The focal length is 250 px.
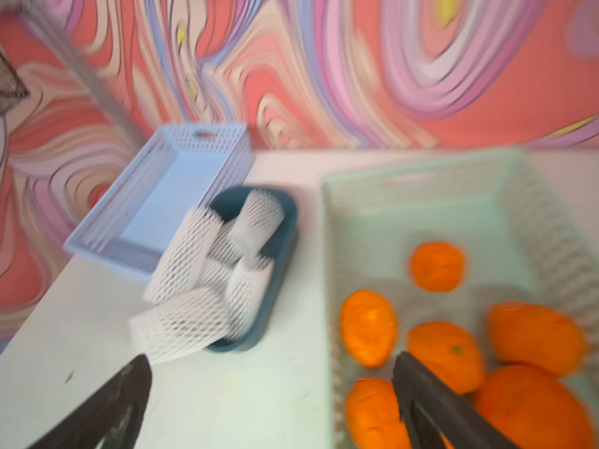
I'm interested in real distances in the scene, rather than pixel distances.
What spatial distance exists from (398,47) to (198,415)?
575 millimetres

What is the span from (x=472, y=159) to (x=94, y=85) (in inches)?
32.17

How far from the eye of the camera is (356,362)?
1.035 feet

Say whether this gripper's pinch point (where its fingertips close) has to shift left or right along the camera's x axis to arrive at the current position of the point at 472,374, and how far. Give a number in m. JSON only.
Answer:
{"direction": "right", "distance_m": 0.167}

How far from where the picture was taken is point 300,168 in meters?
0.528

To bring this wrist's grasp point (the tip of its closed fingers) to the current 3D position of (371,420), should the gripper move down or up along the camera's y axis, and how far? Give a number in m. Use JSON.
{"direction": "down", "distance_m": 0.118}

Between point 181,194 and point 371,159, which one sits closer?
point 371,159

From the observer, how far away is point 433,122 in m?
0.485

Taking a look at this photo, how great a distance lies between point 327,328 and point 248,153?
1.289 feet

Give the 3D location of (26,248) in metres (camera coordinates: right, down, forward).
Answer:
(-0.605, 0.049, 0.495)

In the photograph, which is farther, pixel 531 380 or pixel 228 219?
pixel 228 219

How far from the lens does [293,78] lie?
19.11 inches

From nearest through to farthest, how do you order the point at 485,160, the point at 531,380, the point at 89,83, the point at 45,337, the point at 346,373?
the point at 531,380
the point at 346,373
the point at 485,160
the point at 45,337
the point at 89,83

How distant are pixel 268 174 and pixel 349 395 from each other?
0.401 meters

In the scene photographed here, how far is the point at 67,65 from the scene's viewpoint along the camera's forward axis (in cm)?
53.5

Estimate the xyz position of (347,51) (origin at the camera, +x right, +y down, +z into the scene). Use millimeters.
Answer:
(77, -271, 430)

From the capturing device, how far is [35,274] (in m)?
0.513

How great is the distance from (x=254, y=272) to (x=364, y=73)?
371mm

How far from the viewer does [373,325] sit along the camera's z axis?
0.958ft

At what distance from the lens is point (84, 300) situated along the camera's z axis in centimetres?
45.4

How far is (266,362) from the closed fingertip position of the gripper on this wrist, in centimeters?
27.5

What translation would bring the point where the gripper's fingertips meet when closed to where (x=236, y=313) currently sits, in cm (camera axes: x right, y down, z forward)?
(-7.4, 5.8, 22.6)

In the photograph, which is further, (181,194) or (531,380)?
(181,194)

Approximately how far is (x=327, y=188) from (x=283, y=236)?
0.356ft

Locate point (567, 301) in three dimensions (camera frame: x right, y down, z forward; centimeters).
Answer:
(27.6, 7.4, 29.2)

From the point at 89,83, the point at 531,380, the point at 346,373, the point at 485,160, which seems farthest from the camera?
the point at 89,83

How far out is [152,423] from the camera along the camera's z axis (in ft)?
1.051
